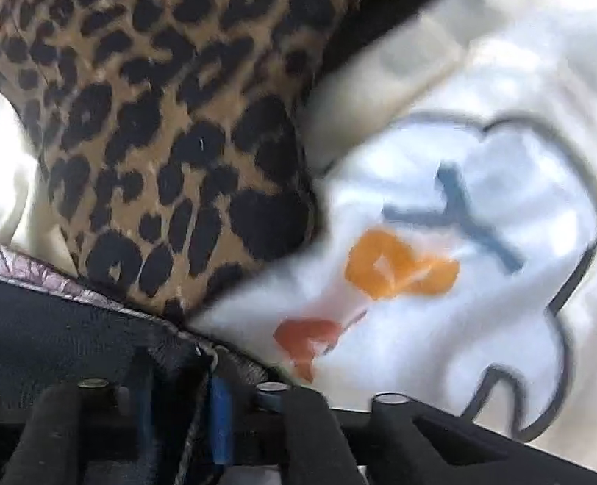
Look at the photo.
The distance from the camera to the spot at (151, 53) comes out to 19.9 cm.
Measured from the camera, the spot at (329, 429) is 8.3 cm away.
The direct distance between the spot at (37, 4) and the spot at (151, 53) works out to 7.0 cm.
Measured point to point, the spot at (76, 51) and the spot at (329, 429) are 19.1 cm apart.
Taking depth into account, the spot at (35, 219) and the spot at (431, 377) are 19.5 cm apart.
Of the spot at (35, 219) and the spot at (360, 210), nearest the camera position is the spot at (360, 210).
